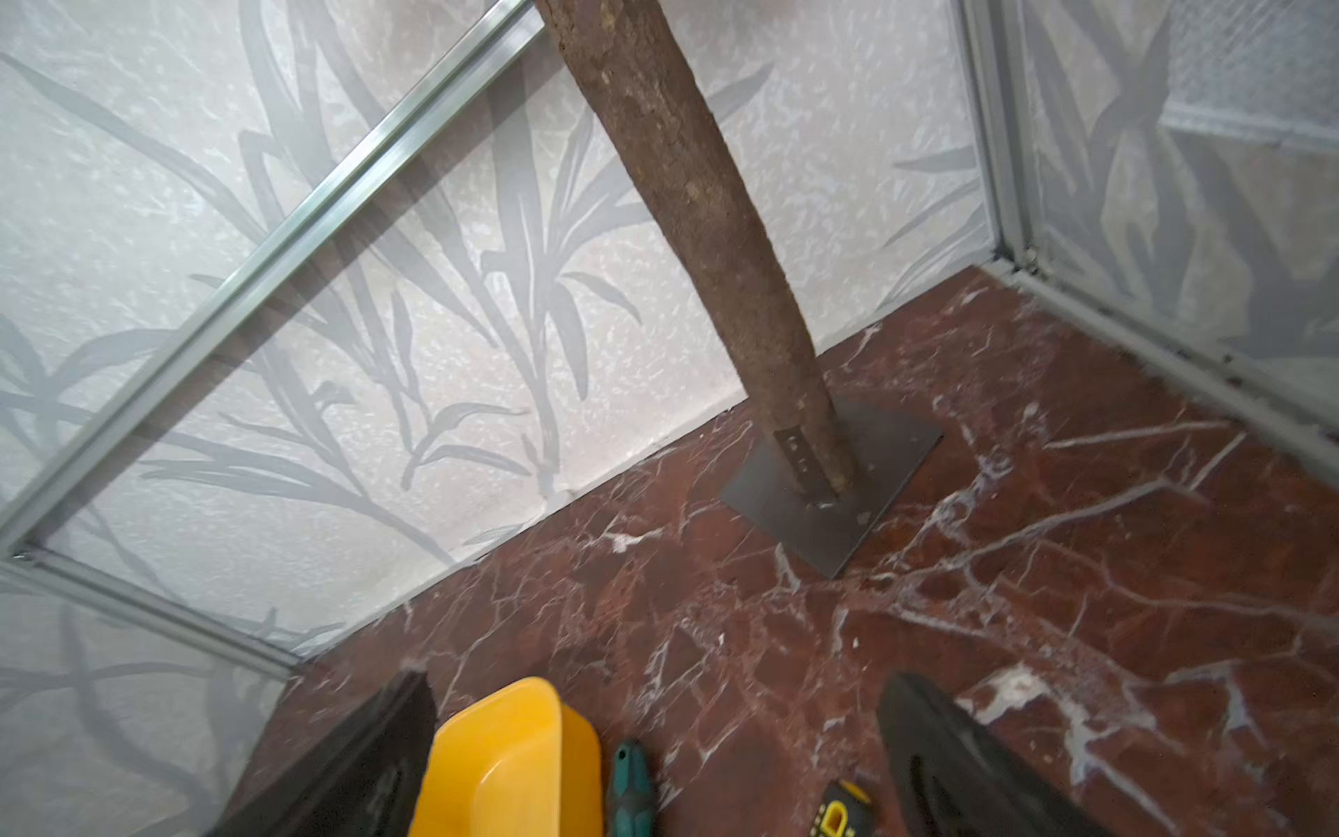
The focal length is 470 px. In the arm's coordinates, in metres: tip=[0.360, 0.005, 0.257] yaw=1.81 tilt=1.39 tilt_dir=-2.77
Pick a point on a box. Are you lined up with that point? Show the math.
Box: pixel (508, 761)
Where the gripper would land if lowered vertically: below the picture
Gap right in the picture ≈ -0.324 m
Gap up in the picture ≈ 0.101 m
Picture right, in the arm's axes = (cos(yaw), sin(yaw)) = (cos(1.81), sin(1.81)) = (-0.237, 0.972)
Picture up, in the arm's axes = (-sin(yaw), cos(yaw)) = (-0.972, -0.237)
Move = gap right × picture right + gap up × picture up = -0.324 × (-0.237, 0.972) + 0.101 × (-0.972, -0.237) = (-0.021, -0.339) m
Target = tip + move = (0.360, 0.005) + (-0.021, -0.339) = (0.339, -0.334) m
Length of the move = √((-0.021)² + (-0.339)²) = 0.340 m
Lined up (within 0.02 m)? 0.340 ≥ 0.02, so no
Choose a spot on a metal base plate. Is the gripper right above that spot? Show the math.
Metal base plate: pixel (836, 532)
Where the gripper would land if lowered vertically: below the picture
Gap right in the picture ≈ 0.003 m
Gap up in the picture ≈ 0.196 m
Picture right, in the arm's axes = (cos(yaw), sin(yaw)) = (cos(1.81), sin(1.81)) = (-0.237, 0.972)
Picture up, in the arm's axes = (-sin(yaw), cos(yaw)) = (-0.972, -0.237)
Move = gap right × picture right + gap up × picture up = 0.003 × (-0.237, 0.972) + 0.196 × (-0.972, -0.237) = (-0.191, -0.044) m
Target = tip + move = (0.360, 0.005) + (-0.191, -0.044) = (0.169, -0.039) m
Length of the move = √((-0.191)² + (-0.044)²) = 0.196 m
Lined up (within 0.02 m)? 0.196 ≥ 0.02, so no
